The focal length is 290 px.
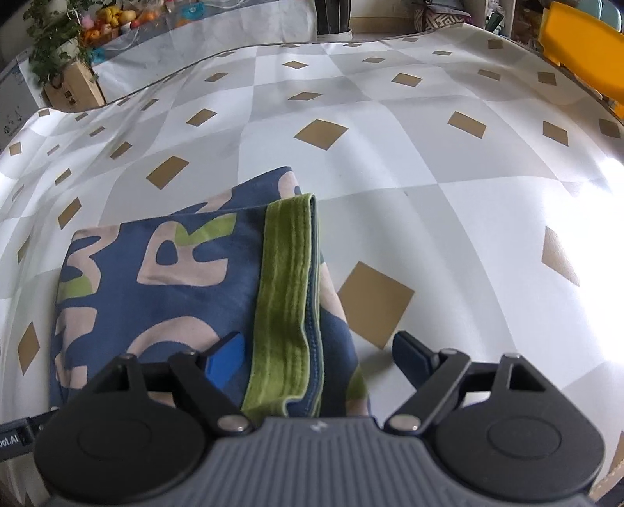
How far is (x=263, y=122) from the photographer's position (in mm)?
311

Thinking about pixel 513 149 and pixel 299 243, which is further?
pixel 513 149

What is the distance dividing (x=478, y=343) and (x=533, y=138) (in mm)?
311

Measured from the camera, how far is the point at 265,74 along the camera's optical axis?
48.1 centimetres

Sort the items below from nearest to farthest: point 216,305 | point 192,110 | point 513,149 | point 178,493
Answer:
point 178,493, point 216,305, point 513,149, point 192,110

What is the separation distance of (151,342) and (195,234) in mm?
81

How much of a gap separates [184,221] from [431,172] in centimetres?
21.0

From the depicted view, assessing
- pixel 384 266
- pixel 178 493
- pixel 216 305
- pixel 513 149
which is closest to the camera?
pixel 178 493

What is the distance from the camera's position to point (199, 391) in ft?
0.22

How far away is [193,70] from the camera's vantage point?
1.866 feet

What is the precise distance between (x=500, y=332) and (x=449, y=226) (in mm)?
88

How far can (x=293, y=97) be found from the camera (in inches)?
16.18

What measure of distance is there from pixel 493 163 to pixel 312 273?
0.23 m

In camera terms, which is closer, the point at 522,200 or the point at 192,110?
the point at 522,200

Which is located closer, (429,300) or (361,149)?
(429,300)

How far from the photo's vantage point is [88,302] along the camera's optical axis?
16.1cm

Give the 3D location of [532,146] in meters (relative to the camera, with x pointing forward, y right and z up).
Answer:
(0.267, 0.271, 0.155)

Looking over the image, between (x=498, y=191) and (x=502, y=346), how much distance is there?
5.71 inches

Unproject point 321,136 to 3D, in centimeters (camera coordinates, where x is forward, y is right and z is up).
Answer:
(27.3, 0.3, 13.5)

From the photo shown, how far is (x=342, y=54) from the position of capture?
562mm

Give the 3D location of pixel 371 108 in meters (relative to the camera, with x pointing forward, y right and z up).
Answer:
(0.303, 0.064, 0.190)

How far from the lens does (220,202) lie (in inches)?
8.29

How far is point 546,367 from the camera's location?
0.14 metres
